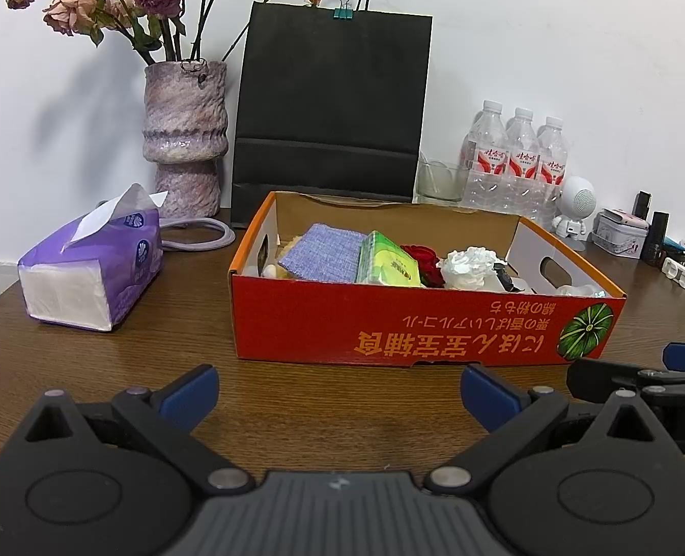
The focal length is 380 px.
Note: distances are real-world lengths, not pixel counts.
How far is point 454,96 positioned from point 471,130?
0.067 meters

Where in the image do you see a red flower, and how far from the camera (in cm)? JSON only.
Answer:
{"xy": [425, 258], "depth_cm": 34.7}

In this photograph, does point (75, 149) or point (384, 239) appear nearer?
point (384, 239)

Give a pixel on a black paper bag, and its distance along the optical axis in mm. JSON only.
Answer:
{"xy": [334, 106], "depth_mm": 480}

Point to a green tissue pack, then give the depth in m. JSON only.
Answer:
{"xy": [388, 266], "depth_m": 0.283}

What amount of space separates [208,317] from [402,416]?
0.619 ft

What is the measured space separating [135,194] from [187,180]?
22.3 centimetres

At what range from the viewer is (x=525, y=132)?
0.565m

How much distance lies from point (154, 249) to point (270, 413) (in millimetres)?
224

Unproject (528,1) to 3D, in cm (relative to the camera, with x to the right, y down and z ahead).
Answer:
(33.6, -49.7, 48.9)

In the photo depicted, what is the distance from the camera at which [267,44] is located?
0.439m

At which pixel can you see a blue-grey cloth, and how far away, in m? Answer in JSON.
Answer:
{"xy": [323, 250], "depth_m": 0.306}

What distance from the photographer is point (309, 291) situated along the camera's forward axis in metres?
0.247

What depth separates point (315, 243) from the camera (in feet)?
1.020

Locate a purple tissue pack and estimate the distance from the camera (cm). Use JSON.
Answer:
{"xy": [94, 274], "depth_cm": 25.3}

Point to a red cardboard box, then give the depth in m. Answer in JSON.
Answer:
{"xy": [394, 334], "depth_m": 0.267}

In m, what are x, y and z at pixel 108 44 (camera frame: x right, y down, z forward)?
(-0.431, -0.429, 0.503)

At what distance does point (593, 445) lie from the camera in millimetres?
60

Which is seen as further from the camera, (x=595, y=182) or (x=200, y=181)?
(x=595, y=182)

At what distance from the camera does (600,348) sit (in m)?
0.293

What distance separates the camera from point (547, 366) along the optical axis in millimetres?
295

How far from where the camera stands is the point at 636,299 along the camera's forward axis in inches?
17.42

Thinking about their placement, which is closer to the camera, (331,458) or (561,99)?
(331,458)
